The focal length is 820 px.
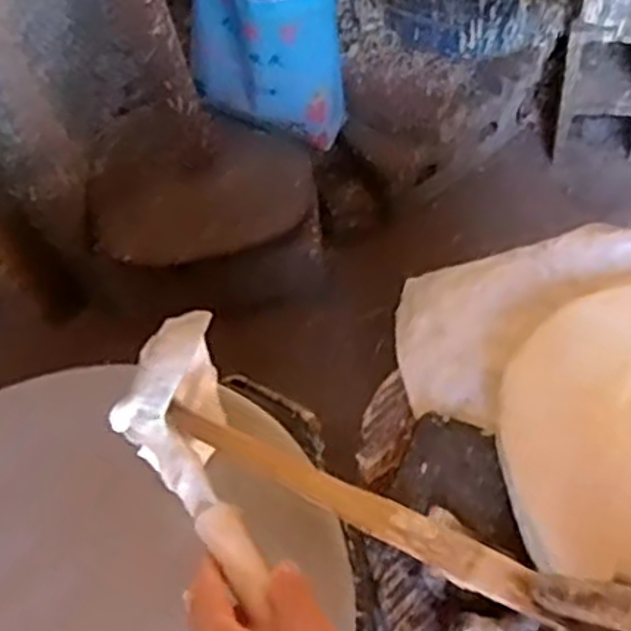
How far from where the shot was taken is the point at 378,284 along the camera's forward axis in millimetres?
1702

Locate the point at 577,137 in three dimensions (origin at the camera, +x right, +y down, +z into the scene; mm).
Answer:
(605, -410, 1808)

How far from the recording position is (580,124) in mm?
1785

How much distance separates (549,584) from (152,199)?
1.226 meters

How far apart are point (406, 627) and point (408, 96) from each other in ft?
3.482

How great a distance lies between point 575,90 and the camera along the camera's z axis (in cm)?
163.5

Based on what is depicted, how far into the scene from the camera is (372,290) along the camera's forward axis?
5.547 ft

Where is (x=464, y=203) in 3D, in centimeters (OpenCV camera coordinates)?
(33.5, -25.1, 180.9)

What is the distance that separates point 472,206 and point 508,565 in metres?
1.380

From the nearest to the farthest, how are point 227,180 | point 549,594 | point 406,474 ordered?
point 549,594
point 406,474
point 227,180

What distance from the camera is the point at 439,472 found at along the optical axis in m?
0.800

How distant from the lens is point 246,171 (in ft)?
5.093

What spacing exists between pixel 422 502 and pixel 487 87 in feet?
3.750

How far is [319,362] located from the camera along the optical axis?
1.553 metres

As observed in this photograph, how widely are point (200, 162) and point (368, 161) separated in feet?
1.078

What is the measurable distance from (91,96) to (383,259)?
2.240 ft

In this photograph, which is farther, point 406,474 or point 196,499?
point 406,474

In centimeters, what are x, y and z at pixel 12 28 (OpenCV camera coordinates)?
(-49.1, -47.2, 137.8)

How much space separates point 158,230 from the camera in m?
1.565

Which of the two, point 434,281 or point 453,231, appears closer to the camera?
point 434,281

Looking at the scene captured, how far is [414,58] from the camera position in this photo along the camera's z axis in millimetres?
1521

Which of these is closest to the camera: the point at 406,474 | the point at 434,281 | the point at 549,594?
the point at 549,594
